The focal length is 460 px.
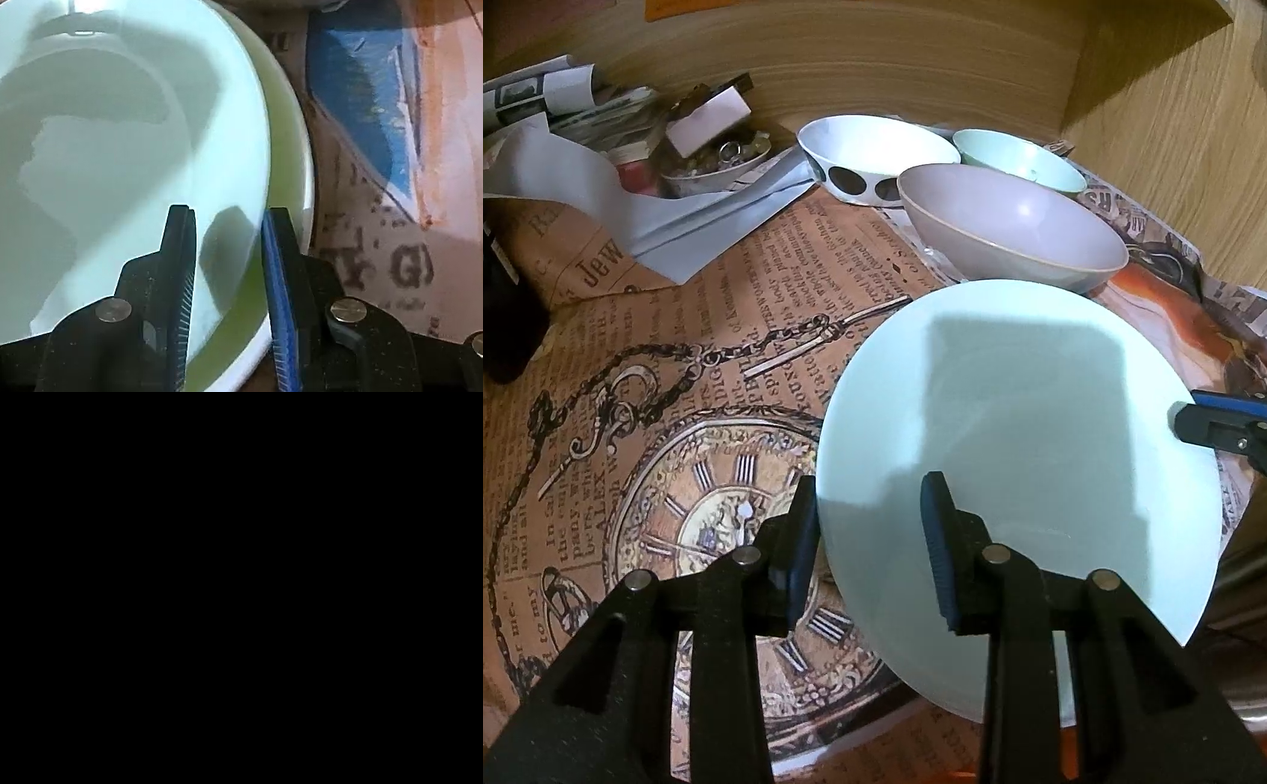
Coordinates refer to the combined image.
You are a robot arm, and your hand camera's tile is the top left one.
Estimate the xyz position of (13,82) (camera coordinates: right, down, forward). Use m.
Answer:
(-0.102, -0.047, 0.185)

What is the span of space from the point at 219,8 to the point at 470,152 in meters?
0.106

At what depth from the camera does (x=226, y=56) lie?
14.9 cm

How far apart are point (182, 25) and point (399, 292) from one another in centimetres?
11.9

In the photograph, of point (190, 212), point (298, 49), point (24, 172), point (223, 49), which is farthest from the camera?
point (298, 49)

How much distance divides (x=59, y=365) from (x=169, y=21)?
13.1 cm

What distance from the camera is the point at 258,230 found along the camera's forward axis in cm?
12.4

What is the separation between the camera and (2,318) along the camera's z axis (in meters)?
0.151

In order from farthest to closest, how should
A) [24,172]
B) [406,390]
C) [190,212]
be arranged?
[24,172] → [190,212] → [406,390]

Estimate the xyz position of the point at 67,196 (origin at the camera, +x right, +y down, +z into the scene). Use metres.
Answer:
(-0.065, 0.002, 0.166)

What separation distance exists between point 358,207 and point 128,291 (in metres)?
0.092

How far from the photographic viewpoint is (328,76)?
183 mm

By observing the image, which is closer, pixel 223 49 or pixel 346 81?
pixel 223 49

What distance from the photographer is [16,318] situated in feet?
0.494

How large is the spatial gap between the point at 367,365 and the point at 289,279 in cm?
2.8

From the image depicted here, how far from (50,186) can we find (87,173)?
17 mm

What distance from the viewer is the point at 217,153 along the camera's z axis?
5.90 inches

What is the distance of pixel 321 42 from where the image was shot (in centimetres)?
19.2

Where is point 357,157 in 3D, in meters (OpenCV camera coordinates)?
(0.042, -0.013, 0.164)

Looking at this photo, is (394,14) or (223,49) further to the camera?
(394,14)

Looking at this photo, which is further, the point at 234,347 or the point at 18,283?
the point at 18,283

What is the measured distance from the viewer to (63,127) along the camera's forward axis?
0.574ft

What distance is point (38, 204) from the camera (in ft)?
0.548
